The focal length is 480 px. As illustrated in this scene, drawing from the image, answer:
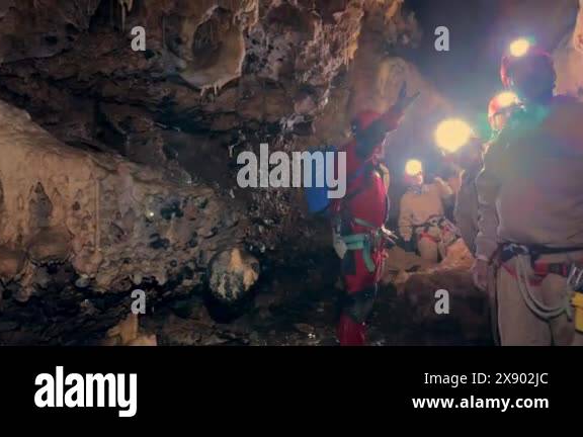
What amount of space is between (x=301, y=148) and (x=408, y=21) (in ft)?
10.7

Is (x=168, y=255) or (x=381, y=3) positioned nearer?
(x=168, y=255)

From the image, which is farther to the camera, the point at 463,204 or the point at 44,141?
the point at 463,204

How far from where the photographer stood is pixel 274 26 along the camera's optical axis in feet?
16.6

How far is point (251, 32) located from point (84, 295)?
302 centimetres

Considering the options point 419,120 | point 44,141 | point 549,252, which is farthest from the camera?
point 419,120

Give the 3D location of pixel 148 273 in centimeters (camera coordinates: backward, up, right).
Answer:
(-448, -51, -132)

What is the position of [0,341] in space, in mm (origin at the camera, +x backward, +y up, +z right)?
(-3939, -1000, -2367)

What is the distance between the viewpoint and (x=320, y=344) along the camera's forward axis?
5129 mm

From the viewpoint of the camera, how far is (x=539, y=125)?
10.3ft

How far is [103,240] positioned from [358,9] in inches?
159

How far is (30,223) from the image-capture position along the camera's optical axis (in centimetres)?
372

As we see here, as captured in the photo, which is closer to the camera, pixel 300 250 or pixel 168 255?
pixel 168 255

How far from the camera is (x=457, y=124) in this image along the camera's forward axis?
8.05 metres

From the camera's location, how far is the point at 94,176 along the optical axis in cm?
395

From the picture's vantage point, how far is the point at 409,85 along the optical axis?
800 centimetres

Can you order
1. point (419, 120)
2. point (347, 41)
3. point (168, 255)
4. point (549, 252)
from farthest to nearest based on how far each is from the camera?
point (419, 120) > point (347, 41) > point (168, 255) > point (549, 252)

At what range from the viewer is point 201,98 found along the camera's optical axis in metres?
4.86

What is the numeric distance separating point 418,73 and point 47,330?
6.77 meters

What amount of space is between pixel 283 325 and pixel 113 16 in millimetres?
3581

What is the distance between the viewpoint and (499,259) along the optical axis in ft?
11.1

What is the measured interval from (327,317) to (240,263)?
1.53 metres

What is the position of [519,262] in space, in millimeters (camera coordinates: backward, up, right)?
(-3195, -290, 1506)
